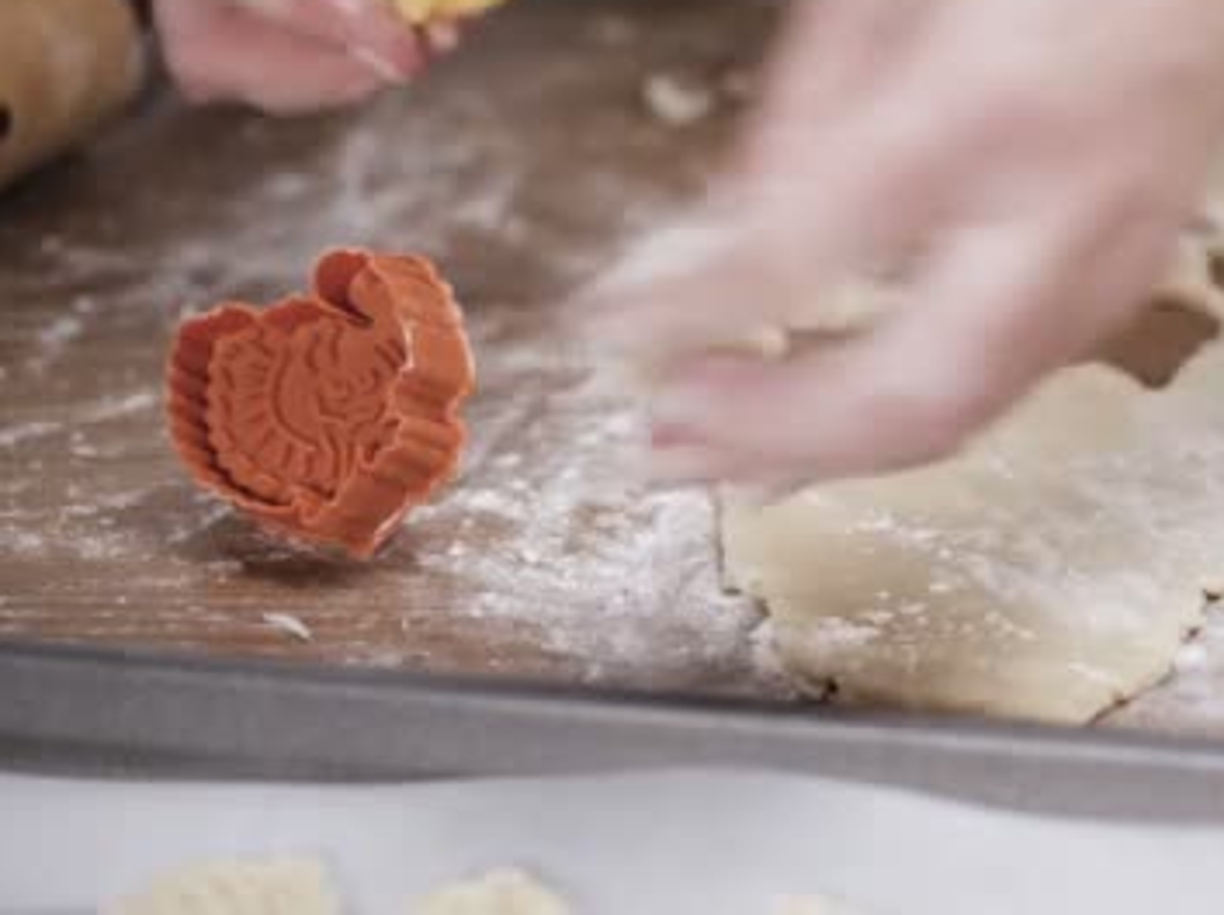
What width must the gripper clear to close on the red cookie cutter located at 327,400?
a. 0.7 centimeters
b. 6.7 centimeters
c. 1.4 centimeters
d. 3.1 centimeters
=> b.
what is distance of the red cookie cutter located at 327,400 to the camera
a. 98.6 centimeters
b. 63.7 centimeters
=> a.
